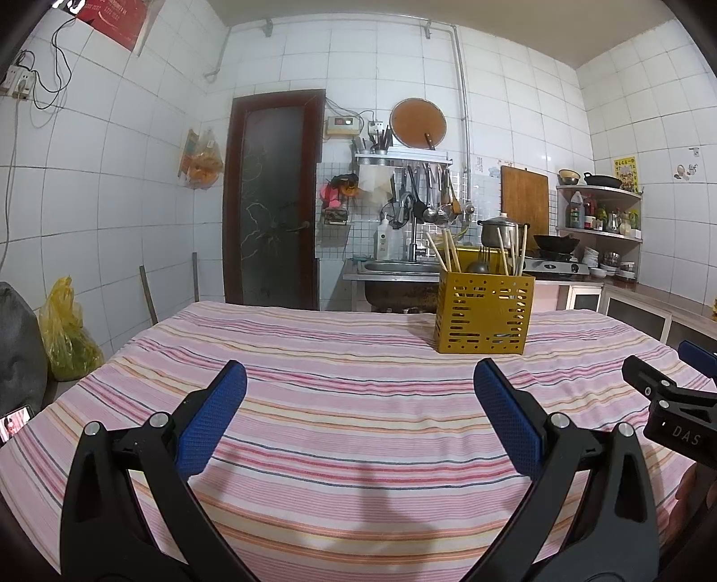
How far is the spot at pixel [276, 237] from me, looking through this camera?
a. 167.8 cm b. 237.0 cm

a.

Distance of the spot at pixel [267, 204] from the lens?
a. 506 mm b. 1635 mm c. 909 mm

b.

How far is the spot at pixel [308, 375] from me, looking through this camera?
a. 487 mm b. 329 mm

b.

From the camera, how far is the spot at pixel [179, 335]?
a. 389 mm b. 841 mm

a.

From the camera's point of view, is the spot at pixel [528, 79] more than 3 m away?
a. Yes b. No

b.

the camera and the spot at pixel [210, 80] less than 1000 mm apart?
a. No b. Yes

a.

